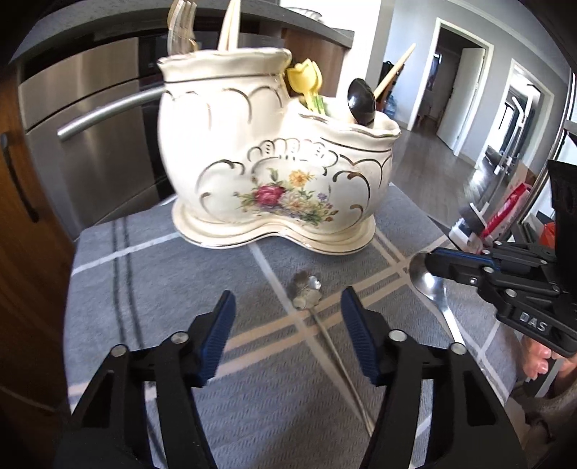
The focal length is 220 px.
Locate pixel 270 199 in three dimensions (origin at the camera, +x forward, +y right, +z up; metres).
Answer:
(0.145, -0.012, 0.026)

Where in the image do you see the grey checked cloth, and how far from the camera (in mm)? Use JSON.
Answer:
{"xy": [144, 289], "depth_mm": 146}

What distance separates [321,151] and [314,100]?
5.7cm

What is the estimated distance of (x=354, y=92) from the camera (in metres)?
0.133

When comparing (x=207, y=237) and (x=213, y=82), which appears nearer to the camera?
(x=213, y=82)

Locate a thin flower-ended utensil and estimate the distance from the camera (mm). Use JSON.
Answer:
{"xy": [305, 293], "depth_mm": 164}

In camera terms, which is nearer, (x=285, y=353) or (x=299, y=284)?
(x=285, y=353)

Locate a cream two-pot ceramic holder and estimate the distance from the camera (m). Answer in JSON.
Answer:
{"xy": [285, 173], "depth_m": 0.130}

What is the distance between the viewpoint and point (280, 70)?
102 millimetres

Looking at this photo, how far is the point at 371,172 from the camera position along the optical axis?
125 mm

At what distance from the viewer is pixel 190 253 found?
0.581ft

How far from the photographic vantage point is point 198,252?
179 mm

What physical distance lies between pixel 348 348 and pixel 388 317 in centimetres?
4.5

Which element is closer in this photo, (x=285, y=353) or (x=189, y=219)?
(x=285, y=353)

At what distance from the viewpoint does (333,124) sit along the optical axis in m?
0.108

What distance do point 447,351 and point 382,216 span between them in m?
0.202

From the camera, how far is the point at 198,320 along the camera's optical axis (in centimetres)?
8.3

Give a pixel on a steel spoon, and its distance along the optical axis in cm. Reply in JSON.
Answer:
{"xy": [426, 281], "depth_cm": 14.4}

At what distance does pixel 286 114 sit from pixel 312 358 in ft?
0.507

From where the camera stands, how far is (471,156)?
233.2 centimetres

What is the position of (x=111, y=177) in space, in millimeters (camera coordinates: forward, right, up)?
(272, -296, 102)
